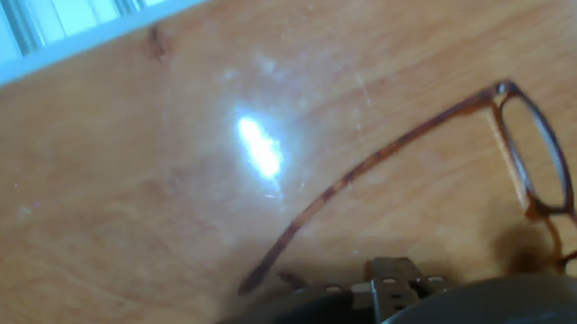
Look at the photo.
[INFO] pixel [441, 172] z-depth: 23.2 centimetres
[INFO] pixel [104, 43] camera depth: 23.3 centimetres
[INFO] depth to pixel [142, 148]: 22.8 centimetres
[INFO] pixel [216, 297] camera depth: 22.3 centimetres
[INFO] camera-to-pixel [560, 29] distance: 24.1 centimetres
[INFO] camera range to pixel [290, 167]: 23.0 centimetres
